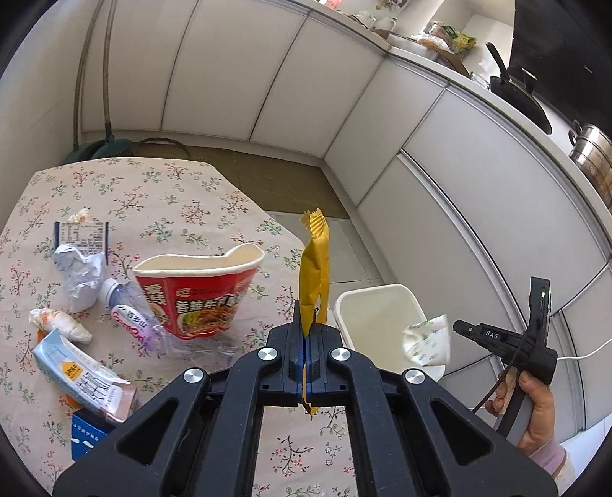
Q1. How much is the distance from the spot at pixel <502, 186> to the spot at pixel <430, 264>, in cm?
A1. ~33.4 centimeters.

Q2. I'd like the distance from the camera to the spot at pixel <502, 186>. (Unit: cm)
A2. ~45.4 centimeters.

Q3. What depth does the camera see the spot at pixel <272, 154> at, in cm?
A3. ~107.4 centimeters.

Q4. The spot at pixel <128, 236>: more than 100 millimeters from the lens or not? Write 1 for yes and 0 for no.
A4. 1

